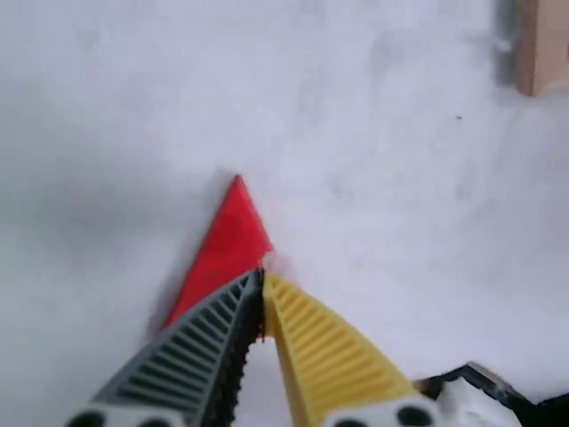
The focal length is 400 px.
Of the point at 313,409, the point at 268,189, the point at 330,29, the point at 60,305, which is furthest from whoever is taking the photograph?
the point at 60,305

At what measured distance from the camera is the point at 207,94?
0.407 feet

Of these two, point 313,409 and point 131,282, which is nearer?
point 313,409

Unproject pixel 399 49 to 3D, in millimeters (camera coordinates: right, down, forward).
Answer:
(34, -49, 120)

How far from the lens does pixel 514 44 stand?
122mm

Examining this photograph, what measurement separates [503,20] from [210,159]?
99 millimetres

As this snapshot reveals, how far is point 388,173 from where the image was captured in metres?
0.14

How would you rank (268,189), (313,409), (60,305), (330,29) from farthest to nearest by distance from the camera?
(60,305)
(268,189)
(330,29)
(313,409)

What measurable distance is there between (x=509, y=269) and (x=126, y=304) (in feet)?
0.52

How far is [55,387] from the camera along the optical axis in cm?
18.7

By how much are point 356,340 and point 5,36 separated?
127 millimetres

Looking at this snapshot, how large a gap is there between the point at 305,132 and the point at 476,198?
0.07m

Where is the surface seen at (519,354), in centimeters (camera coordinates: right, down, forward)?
(11.2, 6.7, 19.2)

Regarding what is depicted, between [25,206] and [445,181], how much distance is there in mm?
147

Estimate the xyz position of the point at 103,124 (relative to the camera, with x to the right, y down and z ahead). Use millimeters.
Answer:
(-57, -28, 127)

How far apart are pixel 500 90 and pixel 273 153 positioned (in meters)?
0.07

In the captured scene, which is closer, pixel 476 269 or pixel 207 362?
pixel 207 362

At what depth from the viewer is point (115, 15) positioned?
0.367ft

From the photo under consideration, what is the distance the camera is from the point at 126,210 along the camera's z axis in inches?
5.61

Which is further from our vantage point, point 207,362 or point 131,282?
point 131,282

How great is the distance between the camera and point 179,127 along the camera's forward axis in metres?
0.13

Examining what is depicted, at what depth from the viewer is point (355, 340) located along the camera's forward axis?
9.8 cm

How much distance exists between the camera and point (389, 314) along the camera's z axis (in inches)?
6.88
